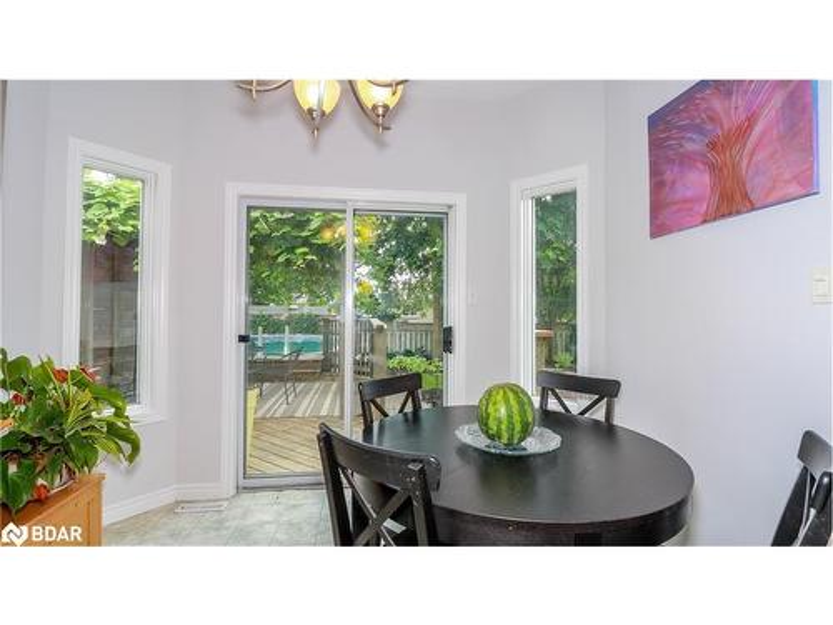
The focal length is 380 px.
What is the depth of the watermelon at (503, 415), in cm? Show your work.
Endpoints: (506, 382), (506, 448)
Actual size ≈ 21.6 cm
Size in the image = 448 - 382 = 66 px
Distance = focal length × actual size / size in the image = 380 × 21.6 / 66 = 124.4 cm
